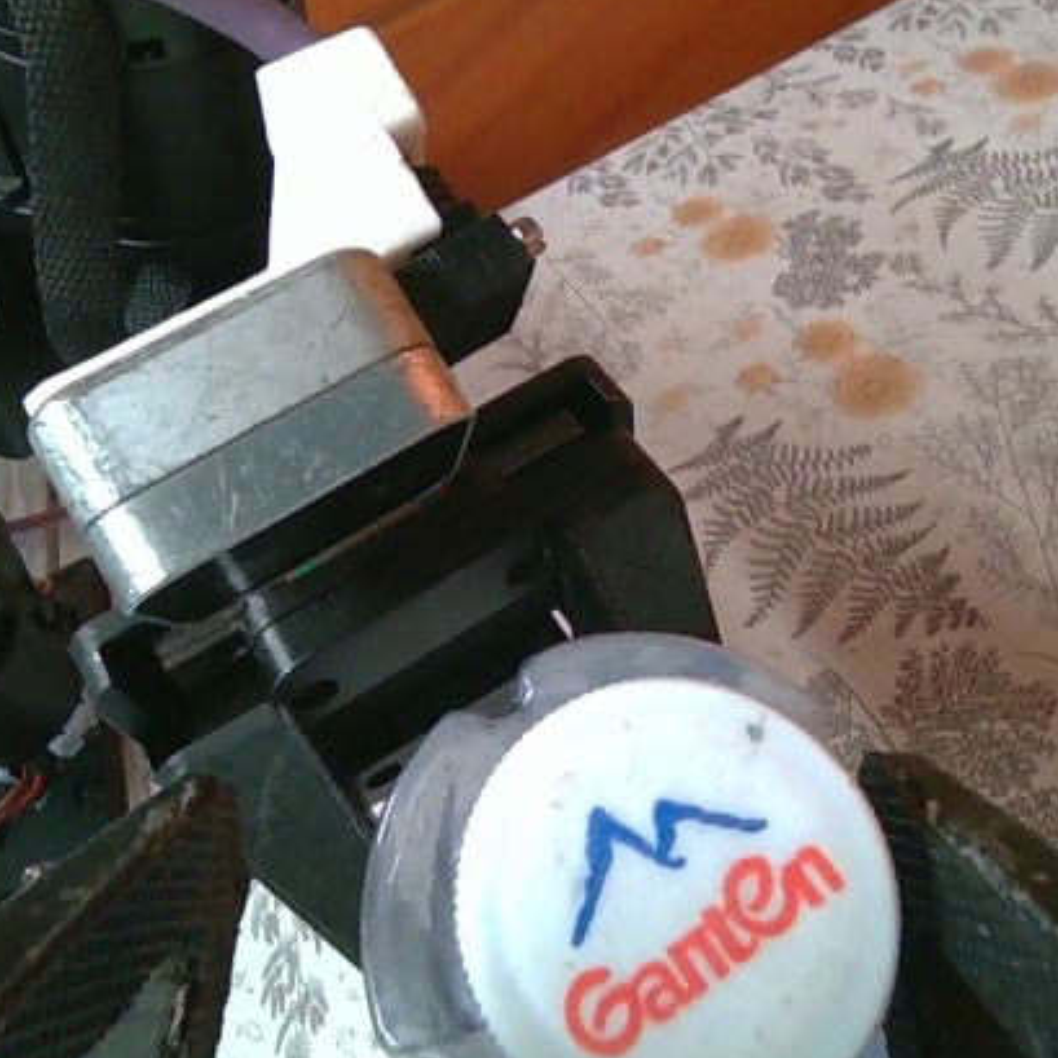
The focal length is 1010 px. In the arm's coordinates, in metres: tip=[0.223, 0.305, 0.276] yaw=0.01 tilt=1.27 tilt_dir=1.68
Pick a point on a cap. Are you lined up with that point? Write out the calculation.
Cap: at (691, 880)
Spot straight below the gripper: (547, 812)
Offset right in the image ≈ 0.016 m
Offset up in the image ≈ -0.016 m
Image right, in the arm's axes = (cos(yaw), sin(yaw)) = (cos(0.01), sin(0.01)) = (1.000, 0.010)
Image up, in the arm's axes = (-sin(yaw), cos(yaw)) = (-0.010, 1.000)
Move = offset right × image right + offset up × image up = 0.016 × (1.000, 0.010) + (-0.016) × (-0.010, 1.000) = (0.016, -0.016) m
Target = tip + move = (0.223, 0.305) + (0.016, -0.016) = (0.239, 0.289) m
Length of the move = √(0.016² + (-0.016)²) = 0.023 m
Lined up (within 0.02 m)? 0.023 ≥ 0.02, so no
